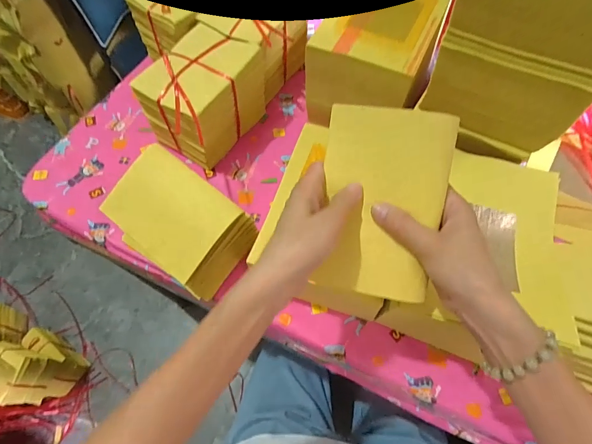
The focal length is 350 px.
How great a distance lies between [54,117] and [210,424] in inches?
52.50

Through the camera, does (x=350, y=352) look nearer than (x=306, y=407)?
Yes

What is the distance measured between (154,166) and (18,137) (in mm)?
1529

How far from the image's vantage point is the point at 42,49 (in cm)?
113.0

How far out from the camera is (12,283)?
3.970 feet

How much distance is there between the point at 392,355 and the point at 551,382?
19.4 cm

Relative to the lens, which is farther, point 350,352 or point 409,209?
point 350,352

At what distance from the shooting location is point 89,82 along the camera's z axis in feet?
4.264

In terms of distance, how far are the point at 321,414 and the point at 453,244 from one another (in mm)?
437

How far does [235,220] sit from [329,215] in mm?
181

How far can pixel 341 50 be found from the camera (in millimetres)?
478

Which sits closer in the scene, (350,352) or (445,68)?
(445,68)

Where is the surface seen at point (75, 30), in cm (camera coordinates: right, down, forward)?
(-78.6, -68.3, 122.8)

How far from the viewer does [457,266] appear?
0.269 meters

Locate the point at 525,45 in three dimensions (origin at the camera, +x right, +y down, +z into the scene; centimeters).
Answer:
(22.9, -17.7, 34.5)

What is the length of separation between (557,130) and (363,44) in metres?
0.266

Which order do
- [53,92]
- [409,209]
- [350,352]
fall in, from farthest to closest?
[53,92] > [350,352] > [409,209]

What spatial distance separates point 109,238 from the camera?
0.512 metres

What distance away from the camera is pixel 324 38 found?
1.611 feet

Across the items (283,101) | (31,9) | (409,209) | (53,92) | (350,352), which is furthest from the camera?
(53,92)

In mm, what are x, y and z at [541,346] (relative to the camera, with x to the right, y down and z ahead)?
(182, 93, 257)

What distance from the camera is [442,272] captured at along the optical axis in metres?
0.276

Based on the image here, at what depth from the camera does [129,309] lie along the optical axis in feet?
3.923
